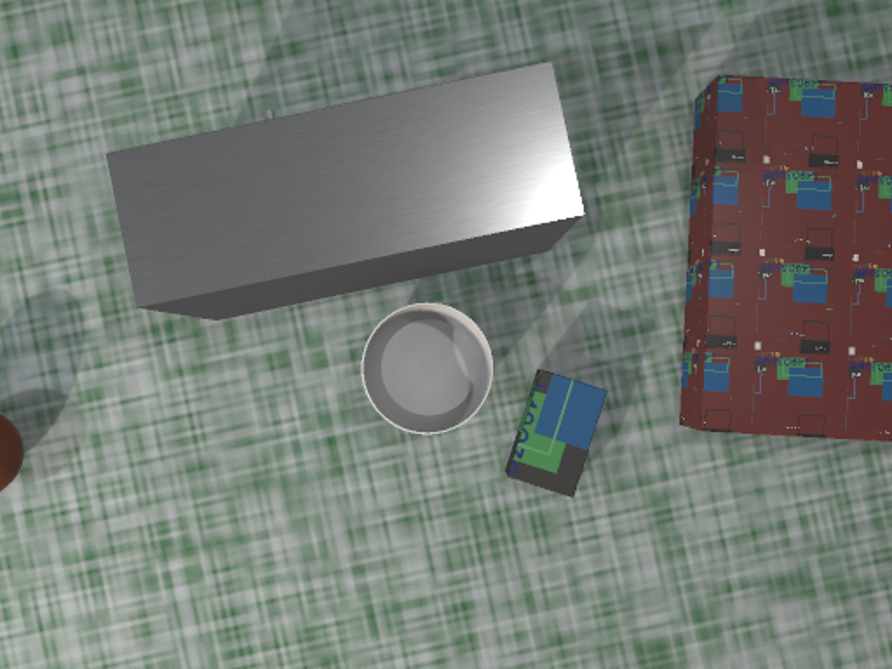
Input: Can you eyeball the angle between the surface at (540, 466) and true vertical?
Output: ~90°.
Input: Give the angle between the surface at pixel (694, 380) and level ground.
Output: ~90°.
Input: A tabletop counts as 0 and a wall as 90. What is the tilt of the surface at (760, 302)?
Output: ~0°.
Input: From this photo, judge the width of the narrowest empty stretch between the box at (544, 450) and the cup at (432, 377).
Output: ~0.03 m.
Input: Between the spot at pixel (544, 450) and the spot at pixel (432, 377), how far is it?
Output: ~0.08 m.
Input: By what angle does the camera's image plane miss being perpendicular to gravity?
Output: ~1°.
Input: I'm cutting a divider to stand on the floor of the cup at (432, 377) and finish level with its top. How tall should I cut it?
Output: ~0.05 m.
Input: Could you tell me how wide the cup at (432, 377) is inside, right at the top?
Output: ~0.07 m.
